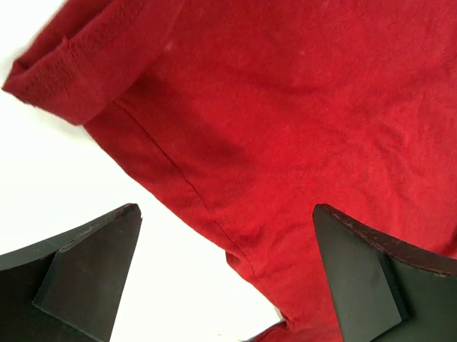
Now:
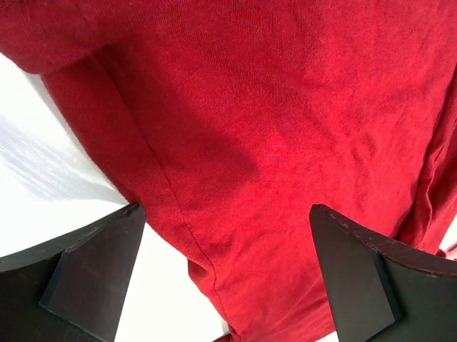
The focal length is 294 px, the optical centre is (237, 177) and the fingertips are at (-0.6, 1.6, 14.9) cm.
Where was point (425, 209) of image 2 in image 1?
out of view
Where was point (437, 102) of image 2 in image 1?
out of view
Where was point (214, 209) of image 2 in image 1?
[236, 206]
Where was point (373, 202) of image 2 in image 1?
[417, 190]
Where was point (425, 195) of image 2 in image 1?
out of view
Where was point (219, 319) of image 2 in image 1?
[272, 306]
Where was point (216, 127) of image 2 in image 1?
[222, 139]
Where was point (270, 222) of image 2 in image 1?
[299, 215]
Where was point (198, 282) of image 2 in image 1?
[238, 270]
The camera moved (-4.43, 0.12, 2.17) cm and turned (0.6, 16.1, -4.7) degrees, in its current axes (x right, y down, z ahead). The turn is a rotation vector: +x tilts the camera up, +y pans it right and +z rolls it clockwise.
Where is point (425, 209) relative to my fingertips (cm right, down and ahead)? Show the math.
In image 1: out of view, so can't triangulate
Depth by eye: about 30.1 cm
Right of the camera: about 19.5 cm
Down from the camera: about 3.4 cm
From the fingertips = (right, down, depth) - fingertips = (19.5, 3.4, 30.1) - (-0.6, 1.6, 14.9) = (20.1, 1.8, 15.2) cm
Between the fingers? no
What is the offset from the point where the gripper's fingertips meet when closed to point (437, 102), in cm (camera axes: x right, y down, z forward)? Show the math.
In image 1: out of view, so can't triangulate
Depth by eye: about 21.6 cm
Right of the camera: about 14.9 cm
Down from the camera: about -5.5 cm
From the fingertips = (right, down, depth) - fingertips = (14.9, -5.5, 21.6) - (-0.6, 1.6, 14.9) = (15.5, -7.1, 6.7) cm
Between the fingers? no
